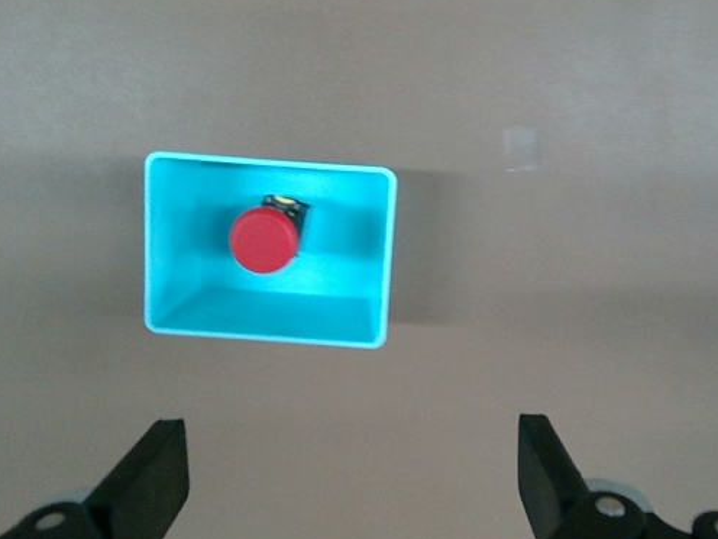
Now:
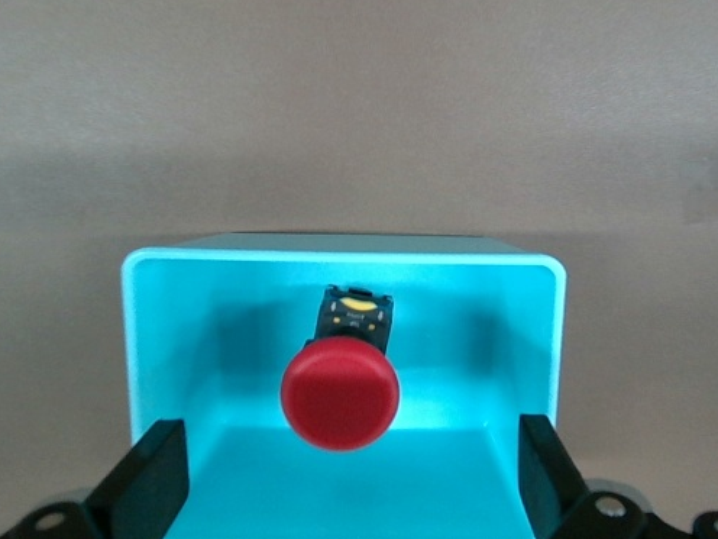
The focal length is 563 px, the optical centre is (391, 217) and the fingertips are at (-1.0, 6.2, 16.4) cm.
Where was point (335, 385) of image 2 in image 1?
[260, 233]
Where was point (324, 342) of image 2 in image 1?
[258, 210]
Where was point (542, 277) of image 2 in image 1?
[382, 182]
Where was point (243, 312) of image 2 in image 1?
[217, 210]
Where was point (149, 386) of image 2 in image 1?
[156, 244]
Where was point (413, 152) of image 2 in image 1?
[330, 112]
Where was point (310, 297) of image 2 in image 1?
[257, 199]
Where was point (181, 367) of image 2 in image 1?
[176, 237]
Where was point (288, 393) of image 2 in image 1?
[233, 237]
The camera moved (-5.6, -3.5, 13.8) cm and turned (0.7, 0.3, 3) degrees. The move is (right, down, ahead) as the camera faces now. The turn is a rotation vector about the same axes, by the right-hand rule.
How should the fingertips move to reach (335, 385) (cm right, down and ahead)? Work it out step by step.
Same point in image 1: (260, 233)
Lens distortion: small
Corrected for the turn = (260, 233) rotated by (-0.7, -0.3, -3) degrees = (258, 247)
Shift in y = 247 - 385 = -138 px
Pixels from centre = 247 - 217 = 30 px
Depth = (focal length · move down - pixels from centre · move ahead) / shift = (563 · (-3.5) - 30 · 13.8) / (-138) = (-1970.5 - 414) / (-138) = -2384.5 / (-138) = 17.3 cm
Right of the camera = (x - centre x) · depth / focal length = (335 - 391) · 17.3 / 563 = -1.7 cm
Down from the camera = (y - centre y) · depth / focal length = (385 - 217) · 17.3 / 563 = 5.2 cm
From the fingertips = (right, down, depth) - fingertips = (-1.7, 5.2, 17.3) - (-1.0, 6.2, 16.4) = (-0.7, -1.0, 0.9) cm
Would the fingertips close on that exact spot? maybe
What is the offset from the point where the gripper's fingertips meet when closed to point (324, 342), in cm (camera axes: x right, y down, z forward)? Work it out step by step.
Same point in image 1: (258, 210)
Lens distortion: small
Corrected for the turn = (258, 210) rotated by (-0.7, -0.3, -3) degrees = (255, 224)
Shift in y = 224 - 342 = -118 px
Pixels from centre = 224 - 217 = 7 px
Depth = (focal length · move down - pixels from centre · move ahead) / shift = (563 · (-3.5) - 7 · 13.8) / (-118) = (-1970.5 - 96.6) / (-118) = -2067.1 / (-118) = 17.5 cm
Right of the camera = (x - centre x) · depth / focal length = (324 - 391) · 17.5 / 563 = -2.1 cm
Down from the camera = (y - centre y) · depth / focal length = (342 - 217) · 17.5 / 563 = 3.9 cm
From the fingertips = (right, down, depth) - fingertips = (-2.1, 3.9, 17.5) - (-1.0, 6.2, 16.4) = (-1.1, -2.3, 1.1) cm
Would the fingertips close on that exact spot? no
